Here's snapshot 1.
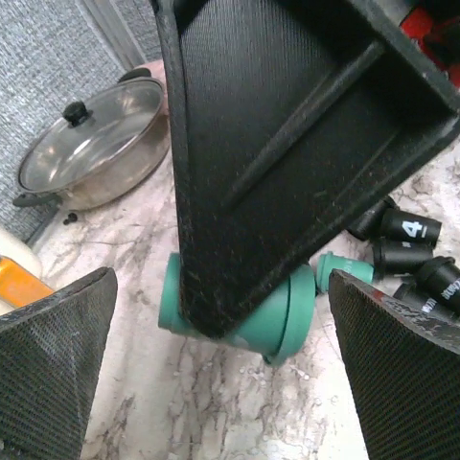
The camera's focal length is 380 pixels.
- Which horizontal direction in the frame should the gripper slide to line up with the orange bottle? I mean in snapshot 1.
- Left
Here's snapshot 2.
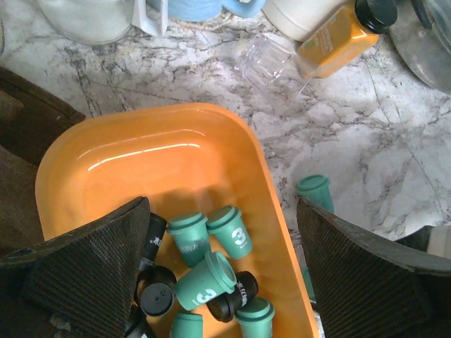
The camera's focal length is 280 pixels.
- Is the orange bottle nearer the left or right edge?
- Right
